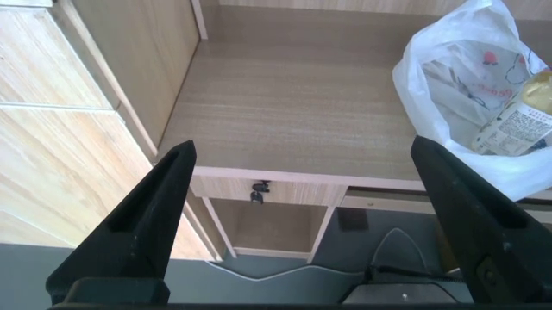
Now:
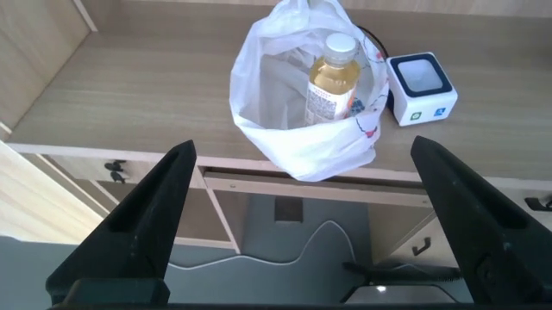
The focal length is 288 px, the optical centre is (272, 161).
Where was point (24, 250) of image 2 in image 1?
hidden
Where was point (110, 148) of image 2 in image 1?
[272, 169]
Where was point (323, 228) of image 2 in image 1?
[390, 236]
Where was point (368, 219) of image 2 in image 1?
[434, 226]
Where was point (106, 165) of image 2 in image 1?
[254, 186]
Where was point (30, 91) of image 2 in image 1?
[167, 106]
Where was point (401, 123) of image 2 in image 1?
out of view
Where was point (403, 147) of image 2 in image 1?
out of view
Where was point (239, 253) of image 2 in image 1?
[309, 263]
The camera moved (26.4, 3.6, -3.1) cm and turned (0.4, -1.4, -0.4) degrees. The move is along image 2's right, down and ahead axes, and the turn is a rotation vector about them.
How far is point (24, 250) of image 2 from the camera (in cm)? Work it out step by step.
Same point in image 1: hidden, so can't triangulate
Depth by eye: about 106.6 cm
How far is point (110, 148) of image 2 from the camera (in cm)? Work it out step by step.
Same point in image 1: (272, 169)
Lens distortion: small
With the camera's turn undone = (272, 169) rotated by (-0.4, 1.4, 0.4) degrees = (279, 171)
Parallax in x = 279 - 110 = 169 px
Pixels from centre = 279 - 272 = 7 px
Depth = (focal length * move right - pixels from centre * move ahead) / parallax = (288 * 26.4 - 7 * (-3.1)) / 169 = (7603.2 - (-21.7)) / 169 = 7624.9 / 169 = 45.1 cm
